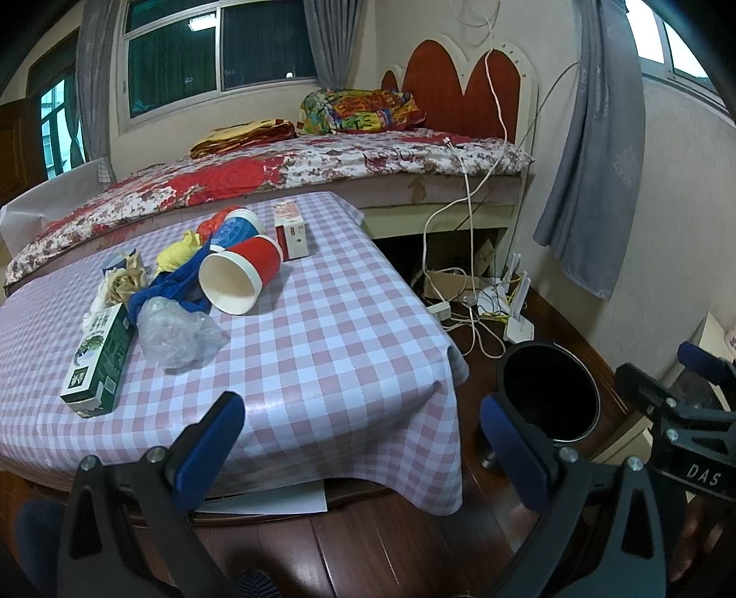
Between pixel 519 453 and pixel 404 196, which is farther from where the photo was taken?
pixel 404 196

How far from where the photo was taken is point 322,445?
22.2cm

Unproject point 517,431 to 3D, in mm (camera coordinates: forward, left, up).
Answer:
(77, -52, -39)

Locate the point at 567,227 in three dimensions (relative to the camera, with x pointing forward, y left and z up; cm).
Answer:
(57.4, -55.5, 23.0)

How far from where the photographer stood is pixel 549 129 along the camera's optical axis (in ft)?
2.048

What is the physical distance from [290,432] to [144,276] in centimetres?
25.0

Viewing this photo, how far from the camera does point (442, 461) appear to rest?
24.9 centimetres

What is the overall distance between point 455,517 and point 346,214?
0.635 metres

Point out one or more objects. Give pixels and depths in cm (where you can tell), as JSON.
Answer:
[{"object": "green carton", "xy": [99, 364]}, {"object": "checked table", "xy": [322, 322], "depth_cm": 26.2}, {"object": "red paper cup", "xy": [239, 276], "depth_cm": 25.4}, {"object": "crumpled clear plastic bag", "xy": [177, 334]}]

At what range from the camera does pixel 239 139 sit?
3.273 ft

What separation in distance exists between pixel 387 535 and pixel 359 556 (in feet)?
0.235

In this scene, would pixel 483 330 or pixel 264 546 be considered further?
pixel 483 330

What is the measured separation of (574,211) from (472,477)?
694mm

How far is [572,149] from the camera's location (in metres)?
0.467

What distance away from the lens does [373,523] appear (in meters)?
0.451

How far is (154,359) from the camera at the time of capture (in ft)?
0.657

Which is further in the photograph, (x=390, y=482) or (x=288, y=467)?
(x=390, y=482)

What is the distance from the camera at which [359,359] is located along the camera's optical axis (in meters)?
0.226
